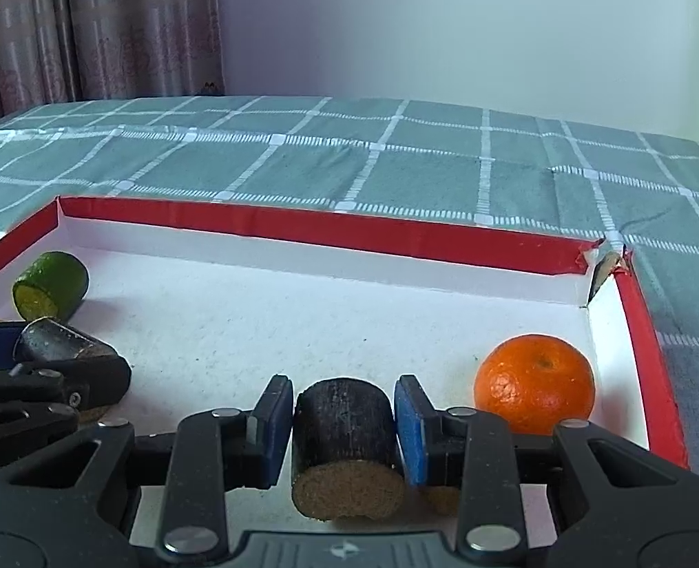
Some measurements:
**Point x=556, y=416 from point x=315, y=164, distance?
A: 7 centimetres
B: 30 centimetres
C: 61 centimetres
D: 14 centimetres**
B

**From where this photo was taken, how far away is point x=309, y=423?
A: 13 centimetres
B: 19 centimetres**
A

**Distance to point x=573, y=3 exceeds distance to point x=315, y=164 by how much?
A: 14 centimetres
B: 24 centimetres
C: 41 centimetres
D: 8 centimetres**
C

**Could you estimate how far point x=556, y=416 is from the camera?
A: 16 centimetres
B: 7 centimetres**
A

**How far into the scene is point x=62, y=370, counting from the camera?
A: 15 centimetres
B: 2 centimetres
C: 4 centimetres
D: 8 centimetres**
A

